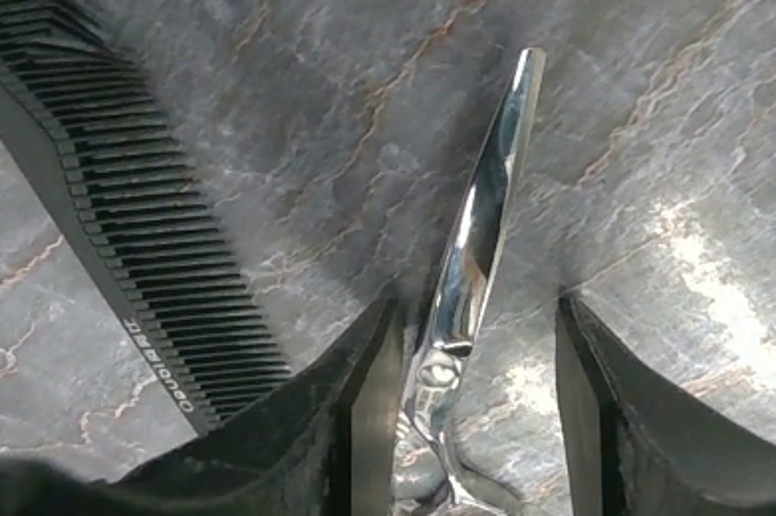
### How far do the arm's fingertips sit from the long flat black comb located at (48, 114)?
8 centimeters

